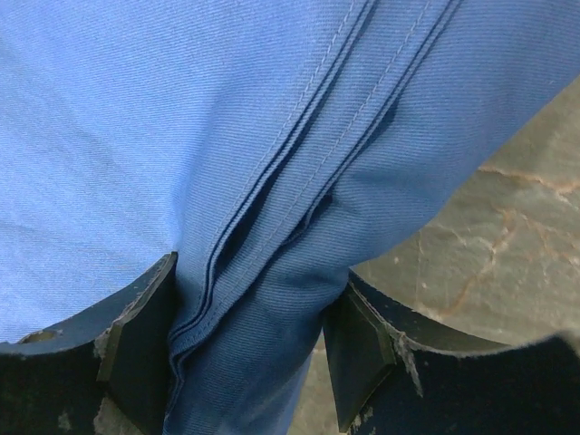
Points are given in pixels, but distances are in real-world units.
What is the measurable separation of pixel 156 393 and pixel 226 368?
0.023 meters

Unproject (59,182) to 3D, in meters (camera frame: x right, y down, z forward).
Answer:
(-0.102, -0.015, 0.164)

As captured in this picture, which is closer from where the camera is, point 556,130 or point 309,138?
point 309,138

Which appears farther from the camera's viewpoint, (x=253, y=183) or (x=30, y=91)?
(x=30, y=91)

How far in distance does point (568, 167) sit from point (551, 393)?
0.142m

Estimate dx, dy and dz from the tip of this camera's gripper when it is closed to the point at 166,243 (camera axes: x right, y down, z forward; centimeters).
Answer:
(-3.5, -0.7, 0.5)

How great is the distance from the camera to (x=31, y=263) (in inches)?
6.73

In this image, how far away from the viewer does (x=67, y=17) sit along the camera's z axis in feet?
0.490

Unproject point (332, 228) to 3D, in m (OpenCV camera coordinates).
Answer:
(0.011, 0.003, 0.108)

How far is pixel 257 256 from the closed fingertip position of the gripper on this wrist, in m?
0.041

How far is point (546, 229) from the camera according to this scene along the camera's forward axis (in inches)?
6.14

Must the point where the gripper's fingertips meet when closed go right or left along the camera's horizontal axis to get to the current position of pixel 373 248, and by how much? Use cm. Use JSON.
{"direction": "right", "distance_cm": 3.9}

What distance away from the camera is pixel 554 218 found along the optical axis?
0.155m

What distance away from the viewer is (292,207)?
10.6 cm

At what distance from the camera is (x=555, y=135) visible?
15.3 cm

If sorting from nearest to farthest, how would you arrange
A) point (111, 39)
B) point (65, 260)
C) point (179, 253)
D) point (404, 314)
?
point (404, 314), point (179, 253), point (111, 39), point (65, 260)

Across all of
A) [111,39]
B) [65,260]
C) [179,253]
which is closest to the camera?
[179,253]

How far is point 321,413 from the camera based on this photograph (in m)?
0.184

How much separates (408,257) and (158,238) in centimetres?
10.4

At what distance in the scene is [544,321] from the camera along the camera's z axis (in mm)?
159

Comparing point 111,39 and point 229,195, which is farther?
point 111,39

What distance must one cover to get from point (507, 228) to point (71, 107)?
18.5 cm

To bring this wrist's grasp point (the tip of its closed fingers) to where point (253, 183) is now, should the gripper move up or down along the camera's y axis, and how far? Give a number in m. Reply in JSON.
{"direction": "up", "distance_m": 0.027}

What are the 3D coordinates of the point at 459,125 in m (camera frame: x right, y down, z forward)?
(0.043, -0.024, 0.106)

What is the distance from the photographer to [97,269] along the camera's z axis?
0.538ft

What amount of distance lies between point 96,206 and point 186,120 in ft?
0.195

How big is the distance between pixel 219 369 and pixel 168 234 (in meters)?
0.060
